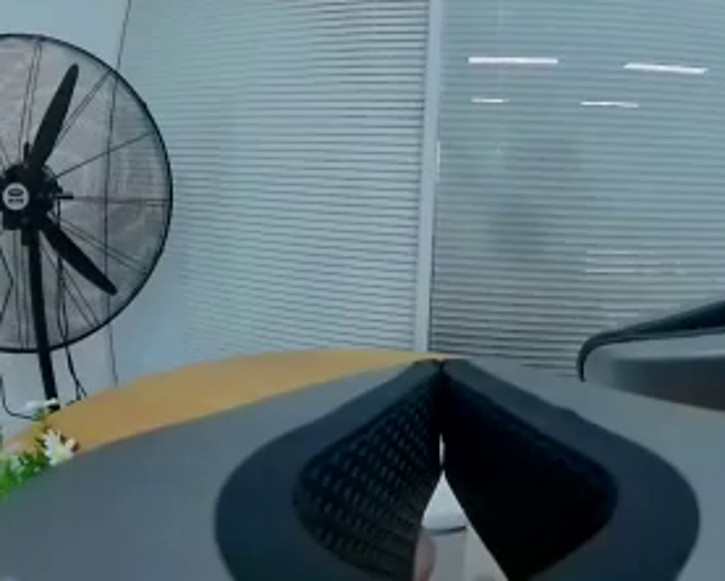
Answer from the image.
[request] Which of point (655, 134) and point (140, 3) is the camera farther from? Answer in JSON.
[reply] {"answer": "point (140, 3)"}
[request] Which of point (265, 24) and point (569, 134) is the camera farther from? Answer in JSON.
[reply] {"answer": "point (265, 24)"}
[request] Which of point (632, 37) and point (239, 9) is the camera farther from? Answer in JSON.
[reply] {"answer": "point (239, 9)"}
[request] Depth estimate for point (509, 276), please. (in m) Answer in JSON.
[reply] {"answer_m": 0.877}
[request] I need the actual distance from point (509, 276) to point (265, 24), not the on-screen one. (in m) Answer in JSON.
[reply] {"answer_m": 0.938}
